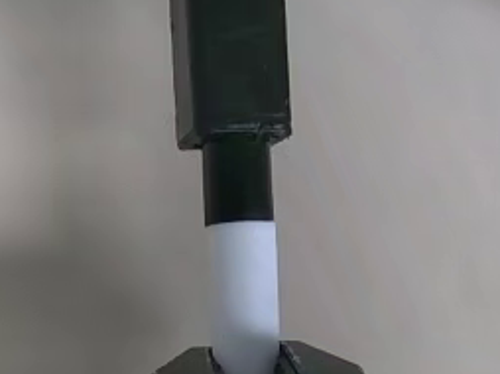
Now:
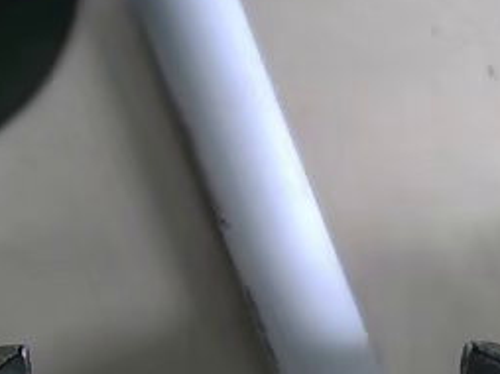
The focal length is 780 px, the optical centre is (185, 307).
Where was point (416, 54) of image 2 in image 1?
out of view
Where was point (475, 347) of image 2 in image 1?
on the gripper
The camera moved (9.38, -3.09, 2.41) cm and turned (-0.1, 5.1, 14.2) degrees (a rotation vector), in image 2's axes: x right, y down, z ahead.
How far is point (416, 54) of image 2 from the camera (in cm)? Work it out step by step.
Match in image 1: out of view, so can't triangulate
Estimated depth: about 11.9 cm
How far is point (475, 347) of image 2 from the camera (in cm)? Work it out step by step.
Match in image 1: it moves with the camera, so can't triangulate
Estimated depth: about 10.7 cm
